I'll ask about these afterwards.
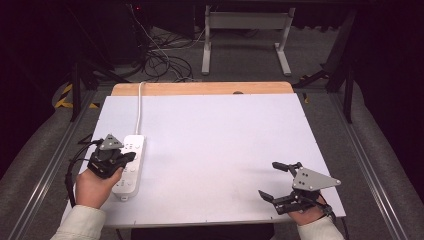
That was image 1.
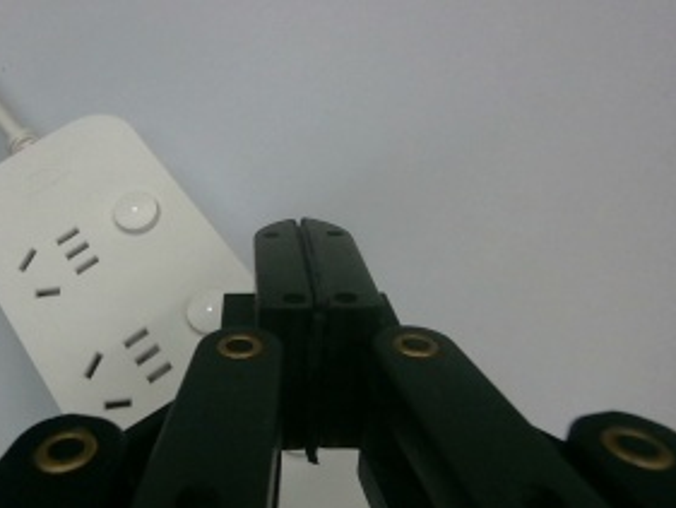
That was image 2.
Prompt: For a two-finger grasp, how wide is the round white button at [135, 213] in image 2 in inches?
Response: 0.6in

